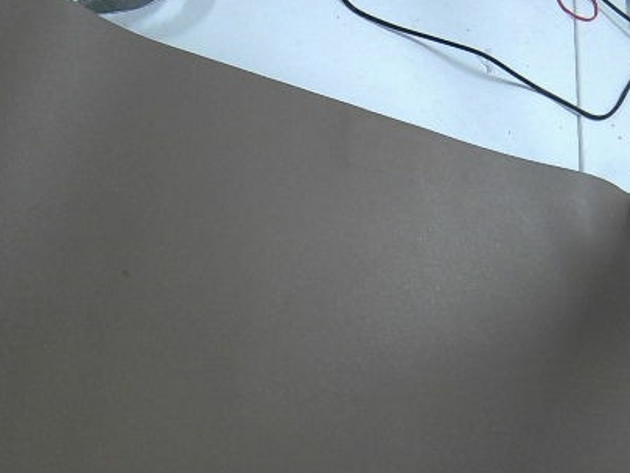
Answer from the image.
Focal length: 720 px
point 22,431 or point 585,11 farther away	point 585,11
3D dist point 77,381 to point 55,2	6.9 inches
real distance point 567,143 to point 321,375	13.4 inches
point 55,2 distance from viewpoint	13.1 inches
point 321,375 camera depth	11.4 inches
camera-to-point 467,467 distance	11.4 inches
